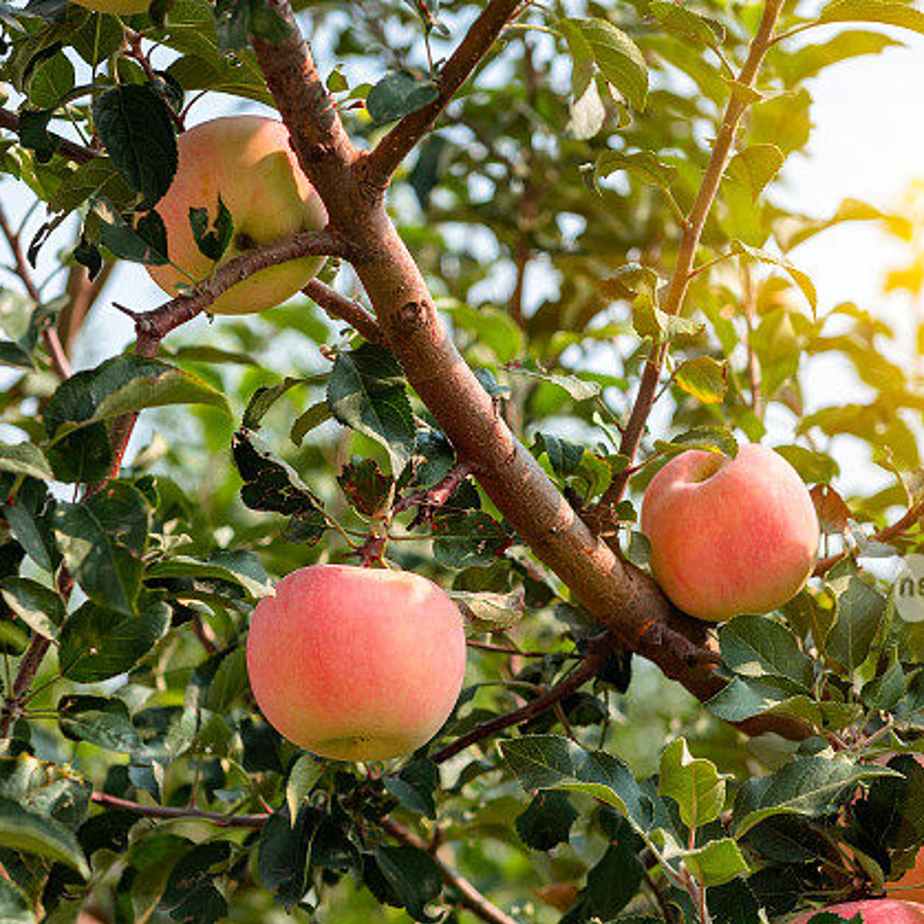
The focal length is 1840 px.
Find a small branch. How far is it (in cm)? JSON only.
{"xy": [230, 278], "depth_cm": 68.3}
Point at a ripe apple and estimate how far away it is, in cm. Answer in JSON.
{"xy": [356, 660], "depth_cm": 72.7}
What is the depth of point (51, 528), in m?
0.670
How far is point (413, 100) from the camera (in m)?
0.662
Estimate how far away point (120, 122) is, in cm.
71.1
